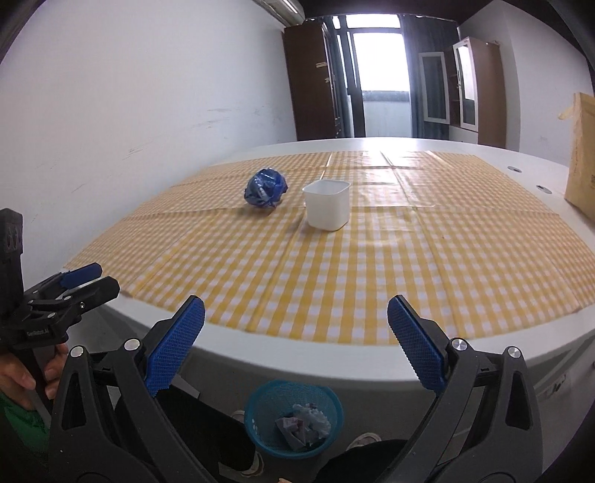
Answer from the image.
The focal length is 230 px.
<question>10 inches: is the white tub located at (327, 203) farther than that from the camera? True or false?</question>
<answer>True.</answer>
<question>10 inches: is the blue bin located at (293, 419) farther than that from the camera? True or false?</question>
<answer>True.</answer>
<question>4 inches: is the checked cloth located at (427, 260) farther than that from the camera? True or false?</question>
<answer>True.</answer>
